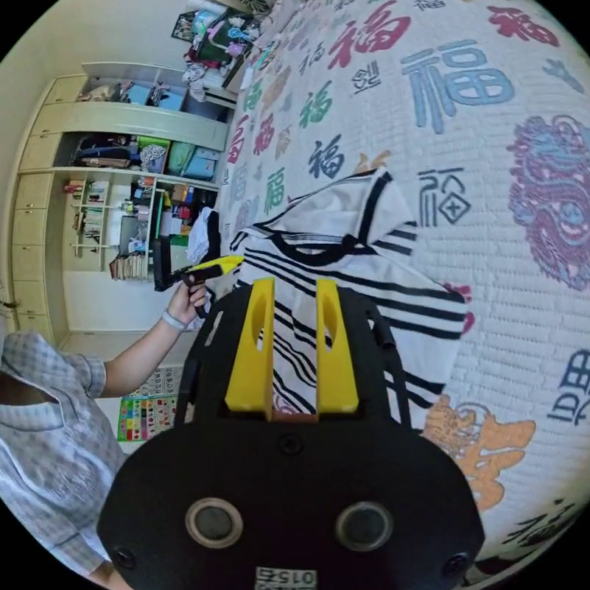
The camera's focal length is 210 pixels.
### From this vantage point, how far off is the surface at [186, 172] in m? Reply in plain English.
2.009m from the camera.

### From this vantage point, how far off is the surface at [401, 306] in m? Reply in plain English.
0.204m from the camera.

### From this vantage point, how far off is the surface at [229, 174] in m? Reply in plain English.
0.695m from the camera.

